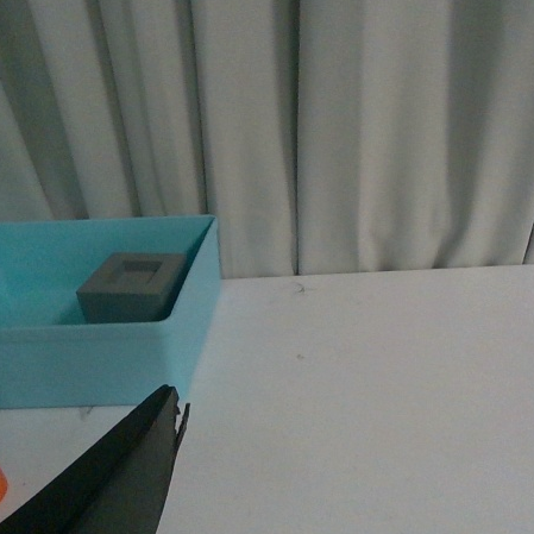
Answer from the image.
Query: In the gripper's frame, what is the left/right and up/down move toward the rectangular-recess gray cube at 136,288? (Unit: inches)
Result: left 7.6 / down 7.1
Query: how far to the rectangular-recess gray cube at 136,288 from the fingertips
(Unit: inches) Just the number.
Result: 17.1
